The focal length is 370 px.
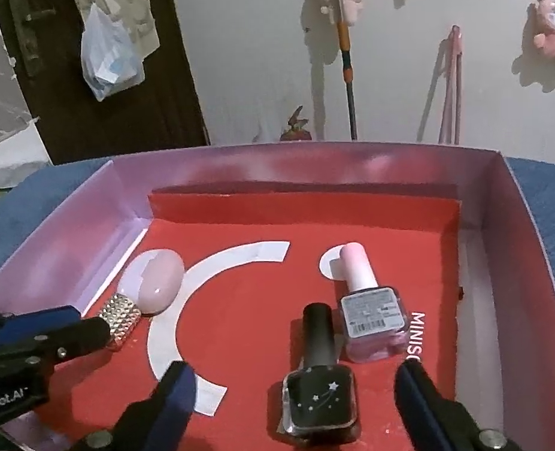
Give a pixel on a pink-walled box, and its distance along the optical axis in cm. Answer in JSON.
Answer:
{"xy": [527, 245], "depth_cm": 15.0}

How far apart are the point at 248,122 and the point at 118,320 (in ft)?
4.794

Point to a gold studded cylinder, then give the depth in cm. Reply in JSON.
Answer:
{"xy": [121, 312], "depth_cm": 22.1}

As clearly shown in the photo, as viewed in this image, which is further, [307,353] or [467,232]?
[467,232]

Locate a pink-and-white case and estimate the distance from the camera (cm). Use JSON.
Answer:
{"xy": [155, 283], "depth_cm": 23.4}

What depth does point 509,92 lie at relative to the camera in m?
1.097

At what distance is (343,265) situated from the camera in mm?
226

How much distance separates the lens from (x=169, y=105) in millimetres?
1378

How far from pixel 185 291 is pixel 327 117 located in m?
1.318

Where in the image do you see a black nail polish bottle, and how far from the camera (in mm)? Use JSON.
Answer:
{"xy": [320, 384], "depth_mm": 155}

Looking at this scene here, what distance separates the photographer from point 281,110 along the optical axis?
59.05 inches

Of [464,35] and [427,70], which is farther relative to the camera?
[427,70]

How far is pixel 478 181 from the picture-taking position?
0.721ft

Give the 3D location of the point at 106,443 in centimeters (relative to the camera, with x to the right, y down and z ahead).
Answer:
(-3.9, 4.7, 6.5)

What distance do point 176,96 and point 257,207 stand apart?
1.311 m

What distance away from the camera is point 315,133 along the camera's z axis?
1514mm

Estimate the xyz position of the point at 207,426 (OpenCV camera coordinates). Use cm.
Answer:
(-3.8, 10.3, 16.7)

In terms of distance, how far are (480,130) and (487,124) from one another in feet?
0.130

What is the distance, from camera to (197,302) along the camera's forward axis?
24.2cm

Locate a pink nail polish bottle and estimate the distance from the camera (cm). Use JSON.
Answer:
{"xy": [368, 312], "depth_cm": 18.3}

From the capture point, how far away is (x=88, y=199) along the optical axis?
0.285 metres

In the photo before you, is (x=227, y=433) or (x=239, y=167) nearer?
(x=227, y=433)
